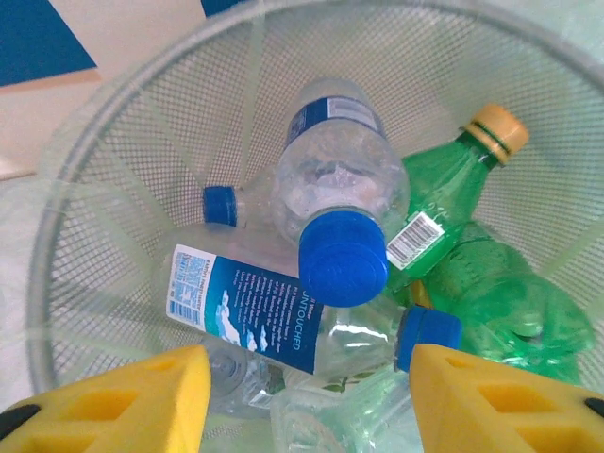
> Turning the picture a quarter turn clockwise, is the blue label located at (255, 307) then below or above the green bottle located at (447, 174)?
Above
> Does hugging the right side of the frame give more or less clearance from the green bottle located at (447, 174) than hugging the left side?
Less
